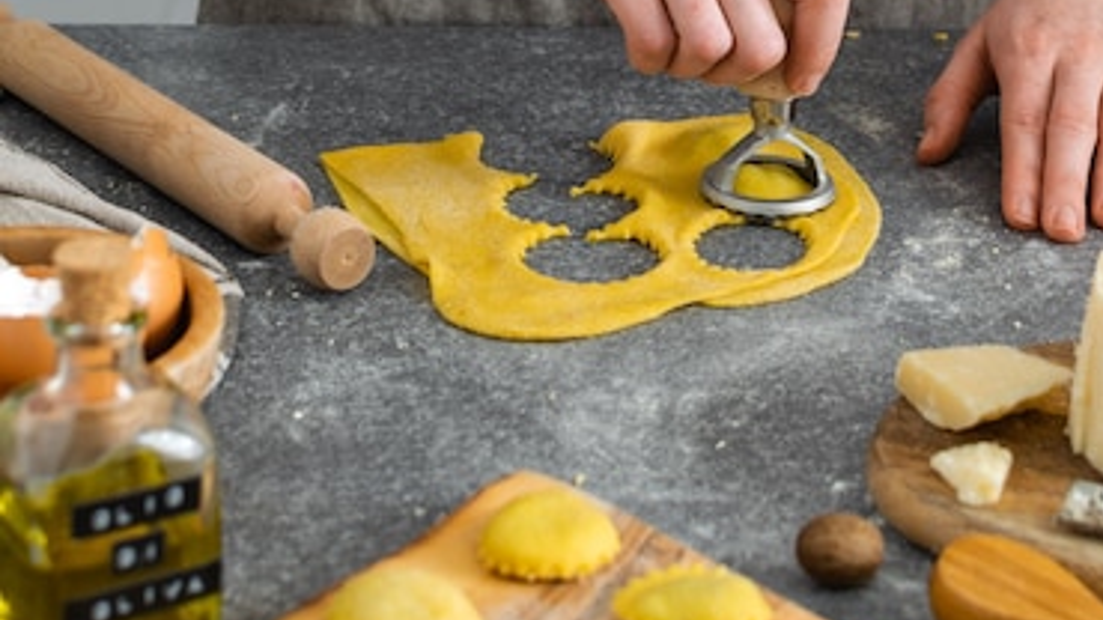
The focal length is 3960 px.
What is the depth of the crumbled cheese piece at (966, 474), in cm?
129.1
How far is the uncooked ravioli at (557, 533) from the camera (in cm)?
121.0
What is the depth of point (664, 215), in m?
1.51
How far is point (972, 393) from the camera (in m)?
1.34
